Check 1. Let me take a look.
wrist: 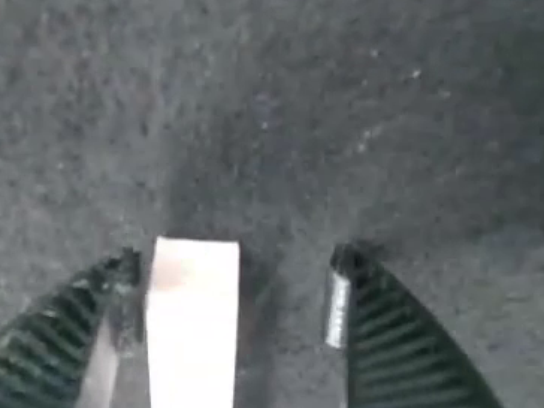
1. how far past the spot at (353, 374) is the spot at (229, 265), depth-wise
2.3 centimetres
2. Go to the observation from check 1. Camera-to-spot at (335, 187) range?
12.0 centimetres
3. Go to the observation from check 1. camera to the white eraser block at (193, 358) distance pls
12.2 centimetres
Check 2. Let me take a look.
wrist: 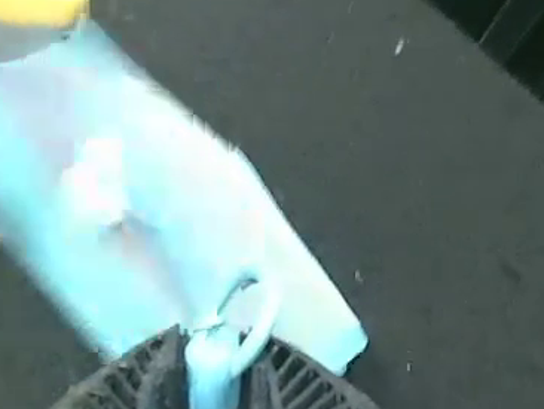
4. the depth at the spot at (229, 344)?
12.8 centimetres
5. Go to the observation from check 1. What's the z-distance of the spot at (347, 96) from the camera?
10.9 centimetres
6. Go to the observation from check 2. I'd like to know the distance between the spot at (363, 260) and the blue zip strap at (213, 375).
24.0 centimetres
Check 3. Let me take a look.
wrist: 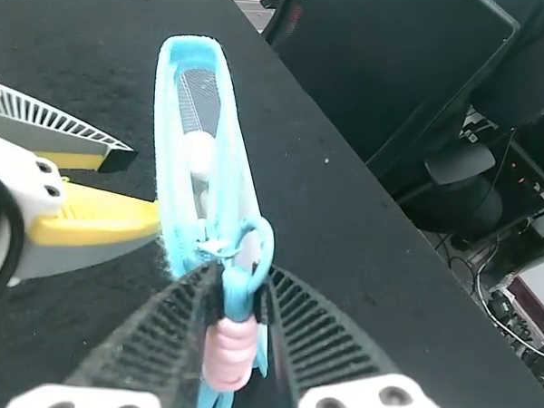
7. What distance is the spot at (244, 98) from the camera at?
46.3 centimetres
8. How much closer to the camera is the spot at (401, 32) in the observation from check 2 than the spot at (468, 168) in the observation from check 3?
34.7 centimetres
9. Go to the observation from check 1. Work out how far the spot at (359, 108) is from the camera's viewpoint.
11.0 centimetres
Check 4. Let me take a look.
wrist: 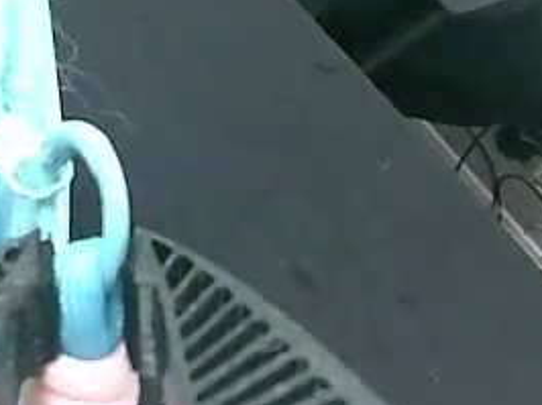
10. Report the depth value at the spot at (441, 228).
46.7 centimetres
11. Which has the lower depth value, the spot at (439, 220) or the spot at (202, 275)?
the spot at (202, 275)
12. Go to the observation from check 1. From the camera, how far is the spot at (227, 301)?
11.7 centimetres
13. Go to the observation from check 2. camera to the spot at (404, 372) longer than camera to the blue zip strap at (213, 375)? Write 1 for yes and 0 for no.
1
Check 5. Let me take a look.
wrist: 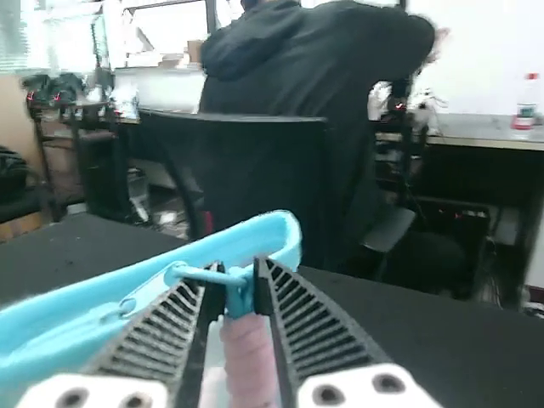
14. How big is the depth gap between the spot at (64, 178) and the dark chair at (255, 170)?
139.8 centimetres
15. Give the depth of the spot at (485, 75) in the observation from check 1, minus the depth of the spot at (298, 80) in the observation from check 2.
-30.3 centimetres
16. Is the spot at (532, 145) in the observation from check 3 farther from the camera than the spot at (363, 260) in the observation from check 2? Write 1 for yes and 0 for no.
1
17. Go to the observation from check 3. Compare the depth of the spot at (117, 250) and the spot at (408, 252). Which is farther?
the spot at (408, 252)
